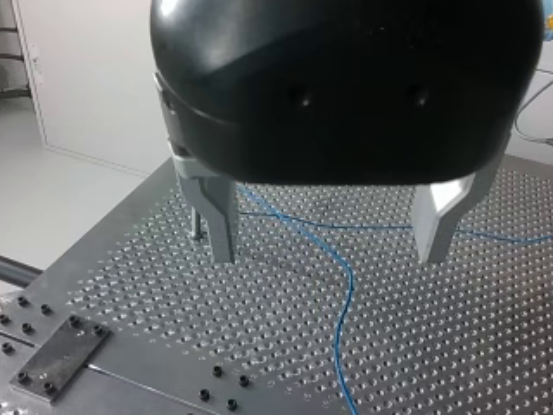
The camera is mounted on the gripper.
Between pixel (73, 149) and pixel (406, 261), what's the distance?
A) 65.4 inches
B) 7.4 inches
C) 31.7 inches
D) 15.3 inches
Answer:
A
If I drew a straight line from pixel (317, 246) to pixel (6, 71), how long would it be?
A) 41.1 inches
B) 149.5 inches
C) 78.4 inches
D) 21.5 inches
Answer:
C
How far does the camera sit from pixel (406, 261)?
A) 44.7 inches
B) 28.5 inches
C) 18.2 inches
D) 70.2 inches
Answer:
B
